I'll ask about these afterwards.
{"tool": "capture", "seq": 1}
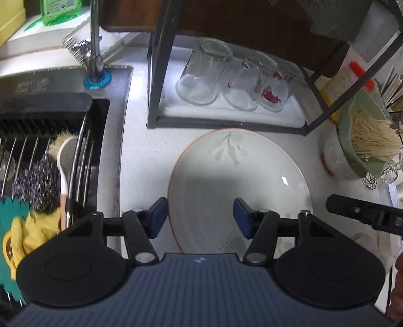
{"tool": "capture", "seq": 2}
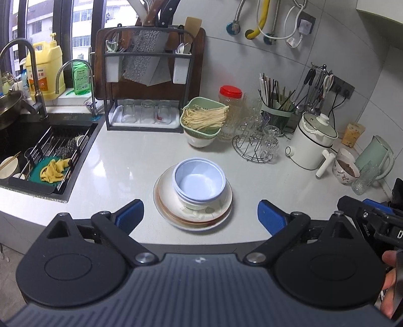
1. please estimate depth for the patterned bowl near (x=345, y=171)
66.3 cm.
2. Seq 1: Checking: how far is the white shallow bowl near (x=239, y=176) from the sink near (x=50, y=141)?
27.6 cm.
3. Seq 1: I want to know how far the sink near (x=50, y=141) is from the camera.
21.3 cm.
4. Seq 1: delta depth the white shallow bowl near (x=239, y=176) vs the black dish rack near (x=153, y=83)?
7.4 cm.
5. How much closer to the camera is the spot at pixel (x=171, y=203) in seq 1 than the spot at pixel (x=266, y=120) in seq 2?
54.2 cm.
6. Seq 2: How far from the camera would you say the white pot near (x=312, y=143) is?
60.9 cm.
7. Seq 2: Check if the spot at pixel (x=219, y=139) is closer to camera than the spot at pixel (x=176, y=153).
Nope.
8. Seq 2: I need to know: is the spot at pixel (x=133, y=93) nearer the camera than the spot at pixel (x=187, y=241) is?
Nope.
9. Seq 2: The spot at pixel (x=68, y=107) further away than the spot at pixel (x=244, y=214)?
Yep.
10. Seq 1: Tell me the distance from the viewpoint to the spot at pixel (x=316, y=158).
30.7 cm.
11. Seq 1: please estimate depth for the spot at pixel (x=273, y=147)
22.9 cm.
